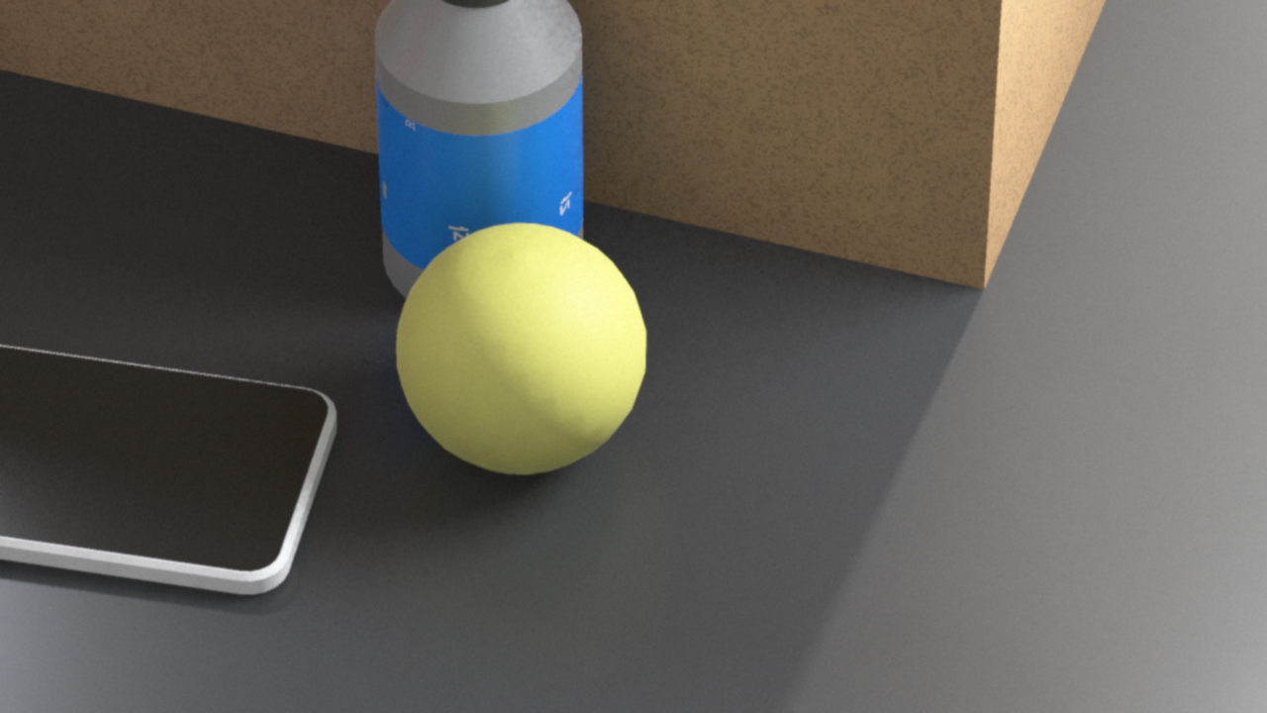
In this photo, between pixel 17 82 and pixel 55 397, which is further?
pixel 17 82

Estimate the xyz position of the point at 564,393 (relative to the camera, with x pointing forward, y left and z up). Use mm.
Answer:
(1440, 18, -10)

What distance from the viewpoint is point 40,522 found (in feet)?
4.781

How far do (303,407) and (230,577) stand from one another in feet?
0.213

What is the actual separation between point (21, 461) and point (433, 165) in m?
0.136

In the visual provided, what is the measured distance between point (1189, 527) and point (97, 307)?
0.309 metres

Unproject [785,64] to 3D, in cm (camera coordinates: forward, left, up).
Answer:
(150.3, -4.1, 8.0)

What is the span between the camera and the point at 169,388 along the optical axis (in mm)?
1494

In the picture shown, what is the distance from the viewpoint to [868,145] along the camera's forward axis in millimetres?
1513

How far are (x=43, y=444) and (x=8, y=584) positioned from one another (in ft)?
0.150

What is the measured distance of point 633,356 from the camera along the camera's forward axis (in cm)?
145.4

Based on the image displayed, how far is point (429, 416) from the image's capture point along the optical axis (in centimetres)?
145.4

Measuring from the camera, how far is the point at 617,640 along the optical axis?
4.718 ft

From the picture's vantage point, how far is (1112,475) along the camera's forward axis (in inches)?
58.35

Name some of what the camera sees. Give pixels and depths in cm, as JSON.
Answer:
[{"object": "ball", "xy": [521, 349], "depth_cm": 143.6}]

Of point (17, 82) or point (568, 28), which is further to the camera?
point (17, 82)

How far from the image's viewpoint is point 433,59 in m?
1.471

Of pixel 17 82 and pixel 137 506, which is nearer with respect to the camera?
pixel 137 506
